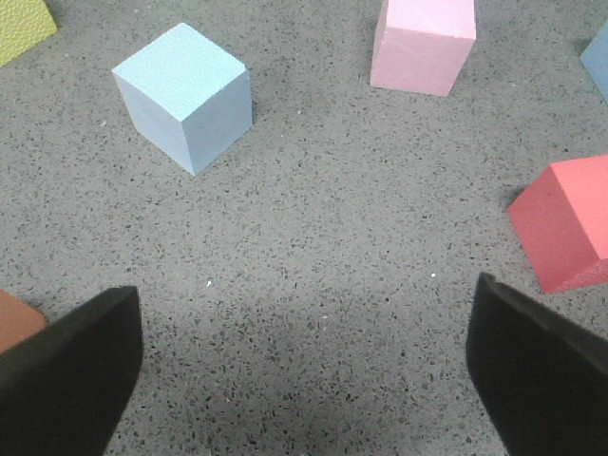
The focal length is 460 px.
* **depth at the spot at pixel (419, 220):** 0.318 metres.
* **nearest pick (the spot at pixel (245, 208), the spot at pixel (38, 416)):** The spot at pixel (38, 416).
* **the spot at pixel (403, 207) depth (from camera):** 0.322 metres.
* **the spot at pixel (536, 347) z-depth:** 0.079 metres.
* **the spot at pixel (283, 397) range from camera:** 0.261 metres.
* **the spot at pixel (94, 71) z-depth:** 0.364 metres.
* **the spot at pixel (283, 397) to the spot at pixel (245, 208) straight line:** 0.122 metres.
